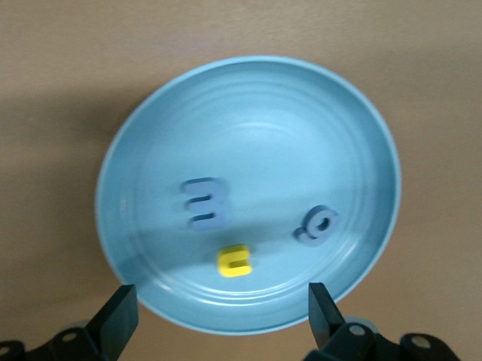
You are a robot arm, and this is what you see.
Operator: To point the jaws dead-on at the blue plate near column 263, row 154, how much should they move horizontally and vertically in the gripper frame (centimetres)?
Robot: You'd move 2.5 centimetres right and 7.4 centimetres up.
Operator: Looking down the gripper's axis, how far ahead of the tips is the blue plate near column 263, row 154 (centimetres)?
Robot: Still 4.0 centimetres.
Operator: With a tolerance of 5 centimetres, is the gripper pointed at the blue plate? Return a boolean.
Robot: False
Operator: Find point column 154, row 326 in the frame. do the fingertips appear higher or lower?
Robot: In the frame, the fingertips appear higher than point column 154, row 326.
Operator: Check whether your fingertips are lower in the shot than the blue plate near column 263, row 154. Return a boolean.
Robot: True.
